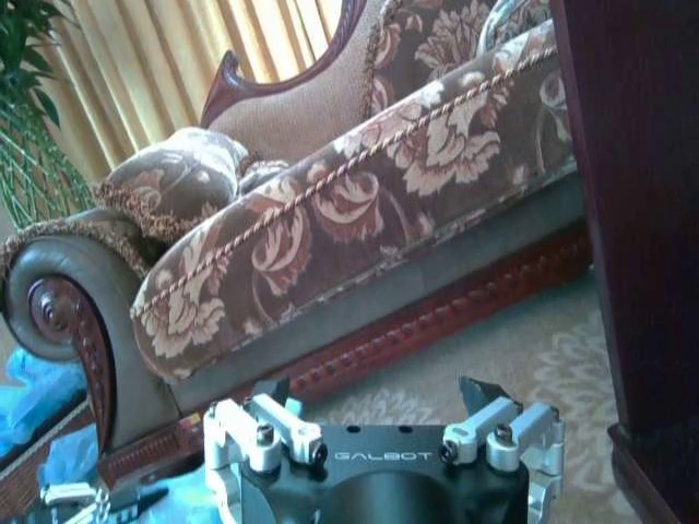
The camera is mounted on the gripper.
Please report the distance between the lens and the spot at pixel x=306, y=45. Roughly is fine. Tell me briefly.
About 214 cm.
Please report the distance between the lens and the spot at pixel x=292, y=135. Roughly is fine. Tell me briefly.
About 150 cm.
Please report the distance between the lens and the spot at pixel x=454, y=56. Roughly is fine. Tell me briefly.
About 117 cm.
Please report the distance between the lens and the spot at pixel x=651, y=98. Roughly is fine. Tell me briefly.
About 36 cm.
